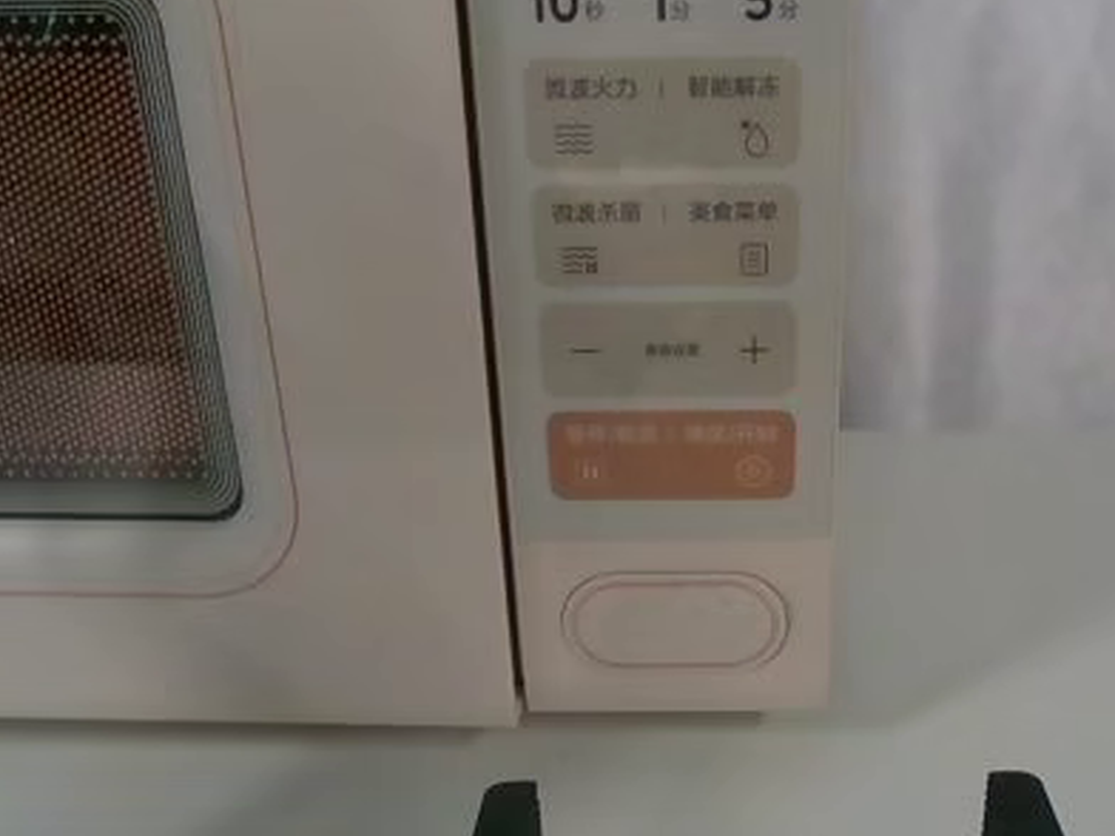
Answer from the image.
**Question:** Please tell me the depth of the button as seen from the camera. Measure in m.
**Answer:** 0.286 meters

